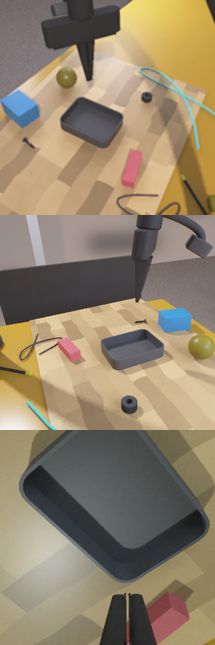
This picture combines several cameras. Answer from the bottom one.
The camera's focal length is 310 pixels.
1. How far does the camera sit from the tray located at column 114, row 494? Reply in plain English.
I'd say 25.6 centimeters.
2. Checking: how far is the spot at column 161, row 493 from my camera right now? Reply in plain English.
About 25.5 centimeters from the camera.
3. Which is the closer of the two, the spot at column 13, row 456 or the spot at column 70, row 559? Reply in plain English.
The spot at column 13, row 456.
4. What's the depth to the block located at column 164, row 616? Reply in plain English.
Around 31.0 centimeters.
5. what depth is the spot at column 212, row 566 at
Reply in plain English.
Its depth is about 30.3 centimeters.
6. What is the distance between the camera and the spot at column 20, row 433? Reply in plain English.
The depth is 23.2 centimeters.
